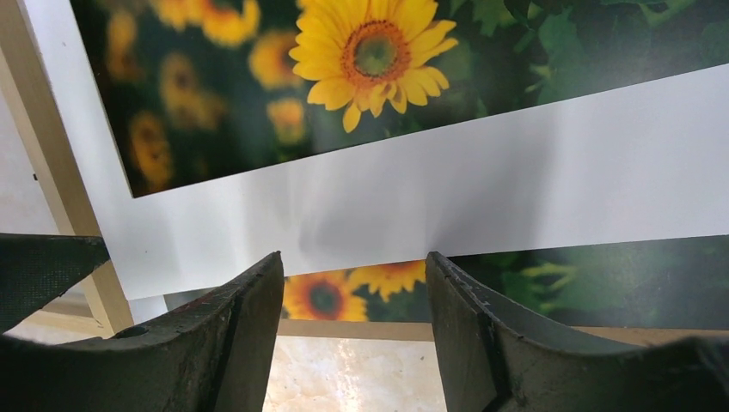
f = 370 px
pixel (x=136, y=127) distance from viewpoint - 18.8cm
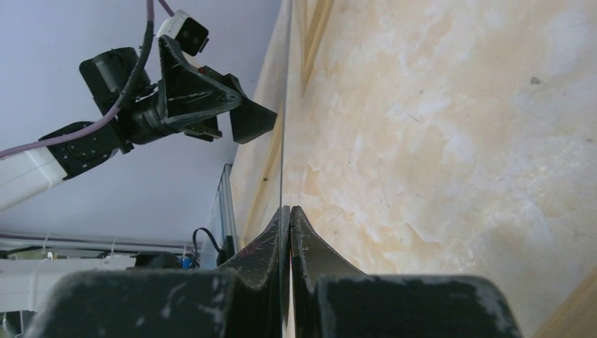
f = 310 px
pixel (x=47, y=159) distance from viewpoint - 35.9cm
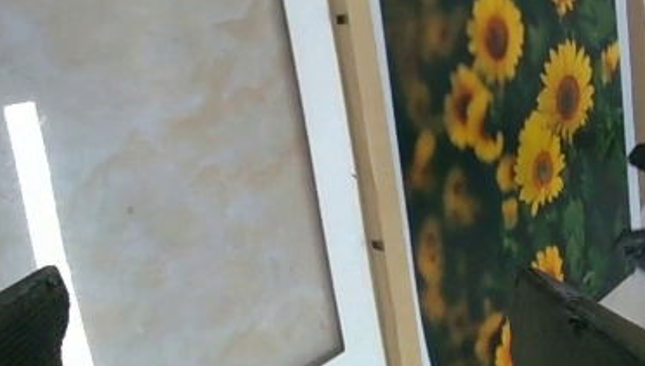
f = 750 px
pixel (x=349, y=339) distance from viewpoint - 34.6cm
